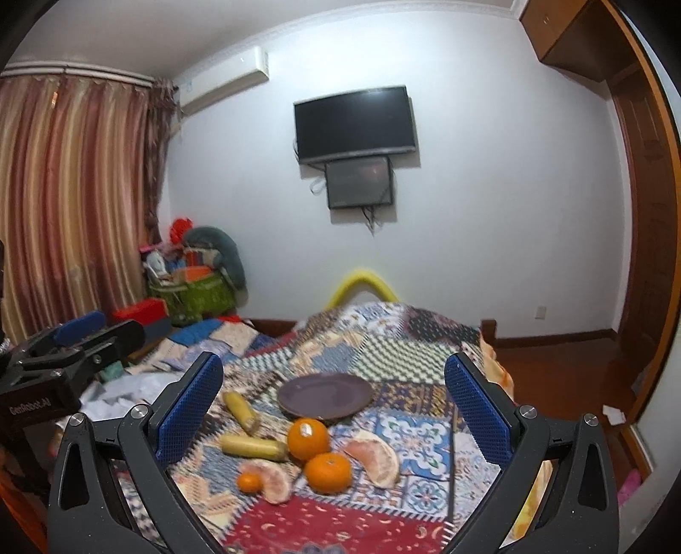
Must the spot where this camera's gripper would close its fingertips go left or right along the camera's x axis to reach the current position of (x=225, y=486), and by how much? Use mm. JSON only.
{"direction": "left", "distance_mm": 146}

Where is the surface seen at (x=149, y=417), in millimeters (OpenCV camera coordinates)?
(-59, 43, 62)

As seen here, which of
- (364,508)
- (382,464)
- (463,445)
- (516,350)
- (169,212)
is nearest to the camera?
(364,508)

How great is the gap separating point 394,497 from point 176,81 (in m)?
2.971

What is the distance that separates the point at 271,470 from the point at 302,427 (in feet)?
0.264

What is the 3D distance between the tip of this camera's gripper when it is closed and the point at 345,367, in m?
0.521

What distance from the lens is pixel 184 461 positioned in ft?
0.966

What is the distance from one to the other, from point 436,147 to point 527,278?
100.4 centimetres

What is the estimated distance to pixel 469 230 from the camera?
1.402 meters

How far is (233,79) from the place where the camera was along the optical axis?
141.0 cm

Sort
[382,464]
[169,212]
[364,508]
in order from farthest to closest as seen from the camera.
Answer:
[169,212] > [382,464] > [364,508]

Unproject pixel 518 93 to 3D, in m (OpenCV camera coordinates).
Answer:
(1.194, -1.212, 1.033)

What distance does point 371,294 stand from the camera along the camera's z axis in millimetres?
1673

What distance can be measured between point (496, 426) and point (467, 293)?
164.5 centimetres

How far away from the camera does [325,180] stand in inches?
62.05

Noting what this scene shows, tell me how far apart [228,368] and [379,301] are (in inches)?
47.33

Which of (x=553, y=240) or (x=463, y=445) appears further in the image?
(x=553, y=240)

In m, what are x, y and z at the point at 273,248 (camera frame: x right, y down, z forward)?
(-0.412, -0.238, 1.798)

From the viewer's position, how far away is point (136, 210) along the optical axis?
163.3 cm

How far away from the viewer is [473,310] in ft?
4.990

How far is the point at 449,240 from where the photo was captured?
1.458m

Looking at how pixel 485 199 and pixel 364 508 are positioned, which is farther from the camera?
pixel 485 199

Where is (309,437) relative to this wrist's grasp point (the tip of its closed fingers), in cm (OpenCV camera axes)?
(-3.3, 17.6, 19.0)

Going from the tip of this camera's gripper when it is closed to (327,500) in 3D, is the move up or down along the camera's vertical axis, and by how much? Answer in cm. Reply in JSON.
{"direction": "down", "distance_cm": 24.0}

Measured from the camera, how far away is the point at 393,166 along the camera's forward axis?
56.56 inches

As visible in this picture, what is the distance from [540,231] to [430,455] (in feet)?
5.245

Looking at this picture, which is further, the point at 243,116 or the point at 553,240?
the point at 243,116
